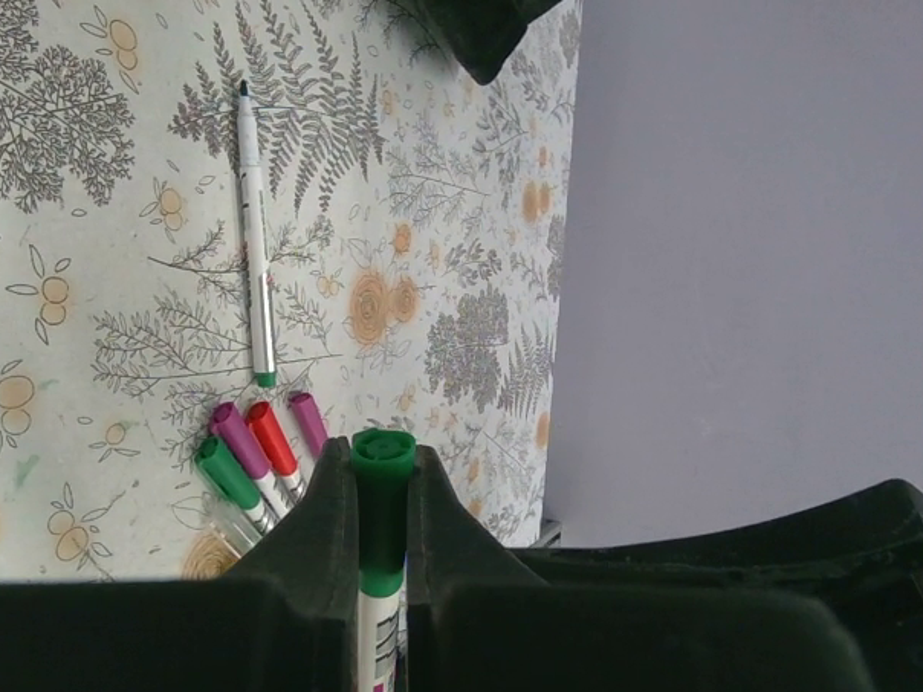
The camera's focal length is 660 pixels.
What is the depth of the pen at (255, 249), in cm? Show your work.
Actual size ≈ 13.4 cm
Endpoints: (244, 81), (265, 387)
Size in the image = sqrt((265 - 244)^2 + (387 - 81)^2) = 307 px
Distance = focal length * actual size / size in the image = 660 * 13.4 / 307 = 28.8 cm
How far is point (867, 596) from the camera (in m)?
0.16
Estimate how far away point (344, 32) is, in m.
0.34
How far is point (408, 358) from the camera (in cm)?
43.9
